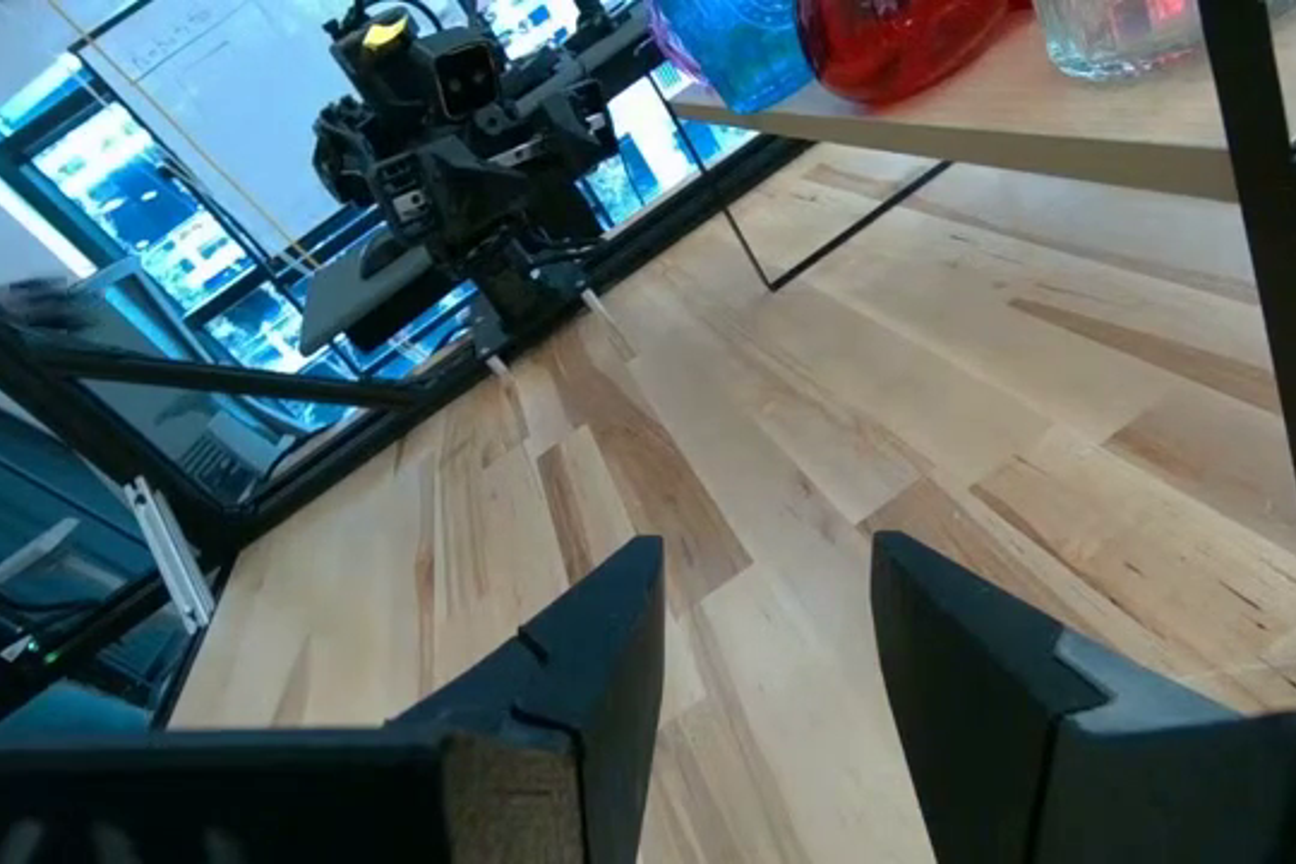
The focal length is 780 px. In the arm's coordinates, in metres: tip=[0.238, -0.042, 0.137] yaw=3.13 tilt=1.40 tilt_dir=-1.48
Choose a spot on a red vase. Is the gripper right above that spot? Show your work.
Red vase: pixel (886, 46)
Spot straight below the gripper: below the image
Error right in the image ≈ 0.065 m
Error up in the image ≈ 0.184 m
Image right, in the arm's axes = (cos(yaw), sin(yaw)) = (cos(3.13), sin(3.13)) = (-1.000, 0.012)
Image up, in the arm's axes = (-sin(yaw), cos(yaw)) = (-0.012, -1.000)
Move = error right × image right + error up × image up = 0.065 × (-1.000, 0.012) + 0.184 × (-0.012, -1.000) = (-0.067, -0.183) m
Target = tip + move = (0.238, -0.042) + (-0.067, -0.183) = (0.171, -0.225) m
Length of the move = √((-0.067)² + (-0.183)²) = 0.195 m
Lined up (within 0.02 m)? 0.195 ≥ 0.02, so no
